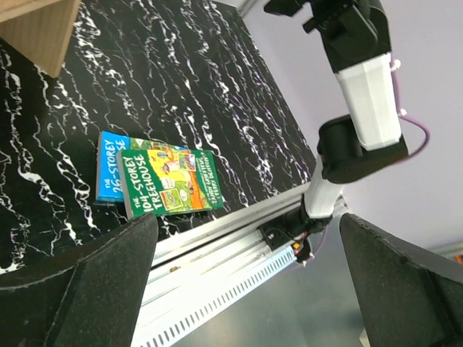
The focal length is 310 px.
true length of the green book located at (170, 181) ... 20.0 cm.
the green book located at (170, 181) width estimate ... 13.3 cm.
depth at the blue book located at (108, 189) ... 54.5 cm.
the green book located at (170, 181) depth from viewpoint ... 60.4 cm.
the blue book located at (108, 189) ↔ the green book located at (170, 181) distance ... 11.2 cm.
